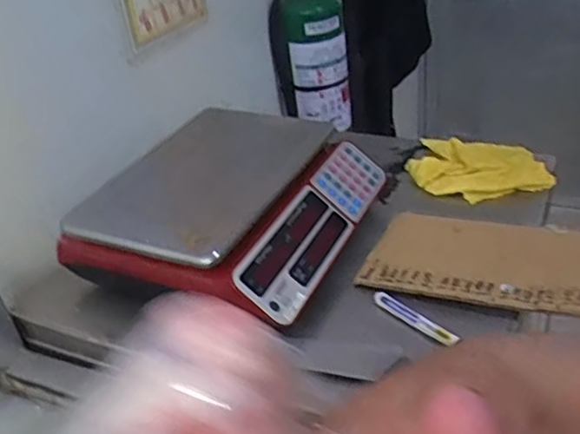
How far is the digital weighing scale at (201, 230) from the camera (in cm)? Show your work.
Opposite edges: (58, 260), (385, 176)
Physical size ≈ 45.4 cm
Size in pixels = √((385 − 58)² + (260 − 176)²) = 338 px
Focal length ≈ 620 px
Depth = focal length × physical size / size in pixels = 620 × 45.4 / 338 = 83.3 cm
